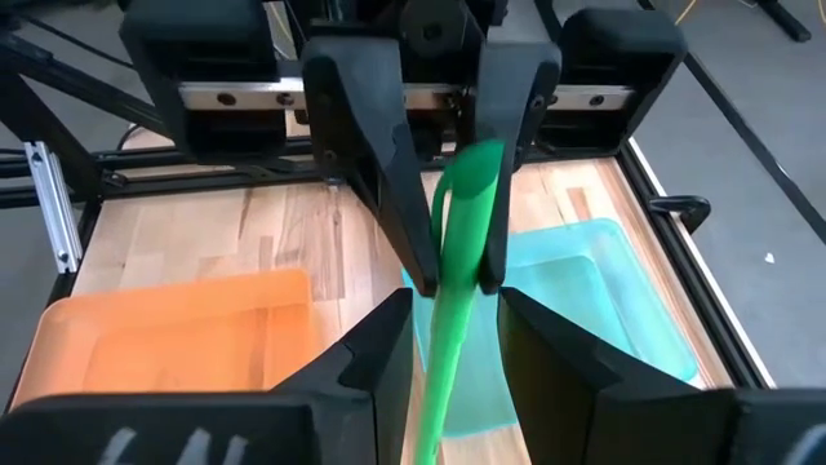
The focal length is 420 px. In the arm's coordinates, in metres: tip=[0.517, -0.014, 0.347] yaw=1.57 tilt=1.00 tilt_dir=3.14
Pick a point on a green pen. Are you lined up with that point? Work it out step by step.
Green pen: at (469, 178)
Where the gripper would land, going straight down: (453, 345)
Gap right in the image ≈ 0.002 m
Gap up in the image ≈ 0.028 m
Image right, in the arm's axes = (cos(yaw), sin(yaw)) = (cos(1.57), sin(1.57)) = (0.001, 1.000)
Image up, in the arm's axes = (-sin(yaw), cos(yaw)) = (-1.000, 0.001)
Move = gap right × image right + gap up × image up = 0.002 × (0.001, 1.000) + 0.028 × (-1.000, 0.001) = (-0.028, 0.002) m
Target = tip + move = (0.517, -0.014) + (-0.028, 0.002) = (0.489, -0.012) m
Length of the move = √((-0.028)² + 0.002²) = 0.028 m
Lined up (within 0.02 m)? 0.028 ≥ 0.02, so no
